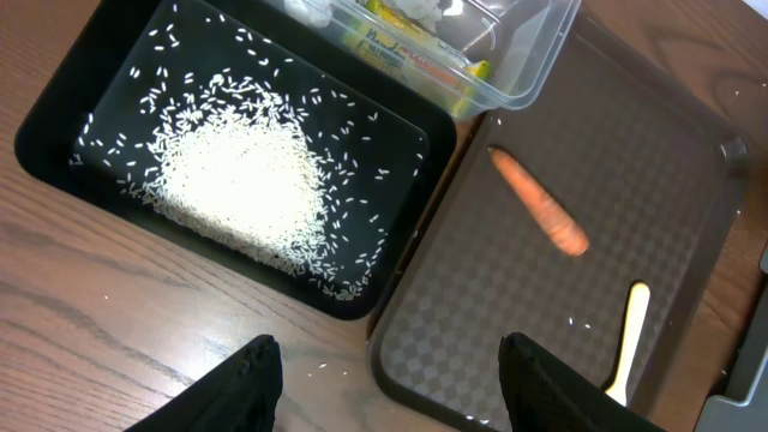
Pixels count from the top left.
<question>how far is the yellow spoon in front of gripper along the direction its pointing
Tell me briefly.</question>
<answer>Looks like 9.9 in.</answer>
<question>Must the jaws be moved left so they line up with the yellow spoon? (yes/no)</question>
<answer>no</answer>
<question>Does the TCP fall short of the black tray at pixel 622,144 after 28 in along its heading? (yes/no)</question>
<answer>no</answer>
<question>gripper to the black tray at pixel 622,144: go left or go right? Tell me briefly.</question>
<answer>Confirmed: right.</answer>
